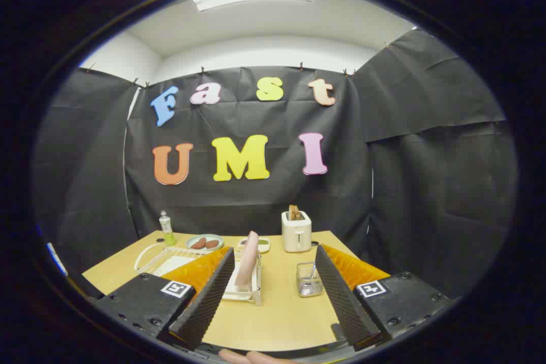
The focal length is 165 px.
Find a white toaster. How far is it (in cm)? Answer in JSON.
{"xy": [296, 230], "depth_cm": 65.7}
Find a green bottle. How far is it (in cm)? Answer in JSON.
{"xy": [166, 229], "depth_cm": 66.5}
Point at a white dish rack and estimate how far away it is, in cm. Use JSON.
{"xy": [249, 294], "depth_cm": 34.5}
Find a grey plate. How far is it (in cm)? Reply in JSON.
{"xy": [205, 242], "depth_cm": 72.3}
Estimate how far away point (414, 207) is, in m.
0.627
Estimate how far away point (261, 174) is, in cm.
97.9
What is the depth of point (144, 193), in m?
0.854
